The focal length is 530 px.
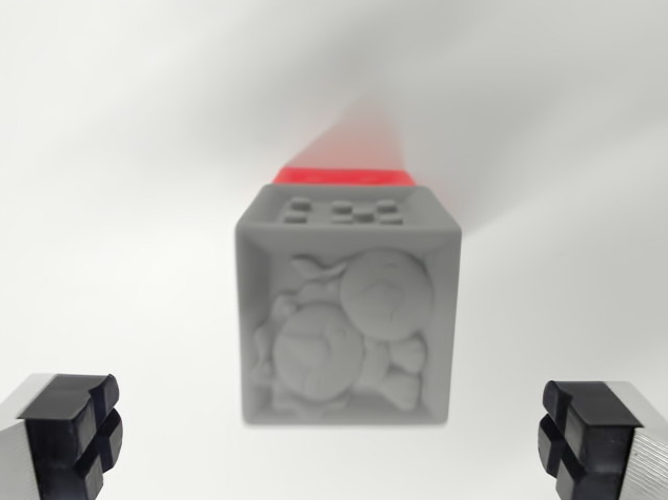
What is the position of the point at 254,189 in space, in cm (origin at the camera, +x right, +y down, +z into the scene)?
(-3.5, -2.7, 23.4)

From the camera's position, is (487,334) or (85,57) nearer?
(85,57)

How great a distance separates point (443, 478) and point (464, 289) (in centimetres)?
10.4

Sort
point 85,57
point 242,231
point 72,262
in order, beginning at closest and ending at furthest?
point 242,231 → point 85,57 → point 72,262

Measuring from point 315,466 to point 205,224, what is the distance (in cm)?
13.7

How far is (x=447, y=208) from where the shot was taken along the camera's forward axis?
0.767ft

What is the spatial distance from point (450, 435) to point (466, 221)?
111 millimetres

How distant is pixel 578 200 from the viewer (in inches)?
9.09

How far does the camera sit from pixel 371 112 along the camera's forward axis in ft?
0.732

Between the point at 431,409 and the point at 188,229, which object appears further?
the point at 188,229

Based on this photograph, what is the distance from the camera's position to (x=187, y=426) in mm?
270

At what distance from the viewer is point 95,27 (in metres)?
0.217

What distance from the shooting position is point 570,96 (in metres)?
0.219

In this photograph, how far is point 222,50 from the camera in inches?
8.59

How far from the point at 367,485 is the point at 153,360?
0.127 meters

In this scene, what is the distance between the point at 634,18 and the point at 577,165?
60 mm

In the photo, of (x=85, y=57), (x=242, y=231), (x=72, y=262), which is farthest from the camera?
(x=72, y=262)

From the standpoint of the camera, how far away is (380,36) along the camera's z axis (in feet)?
0.704

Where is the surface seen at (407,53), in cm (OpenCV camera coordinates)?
(3.0, -8.0, 21.6)

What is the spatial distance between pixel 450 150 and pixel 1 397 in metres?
0.246

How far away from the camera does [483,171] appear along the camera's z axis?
22.9 cm

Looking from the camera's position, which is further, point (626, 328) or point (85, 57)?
point (626, 328)

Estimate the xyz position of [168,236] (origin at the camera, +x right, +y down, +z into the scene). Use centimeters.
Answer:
(-7.4, -0.6, 24.1)
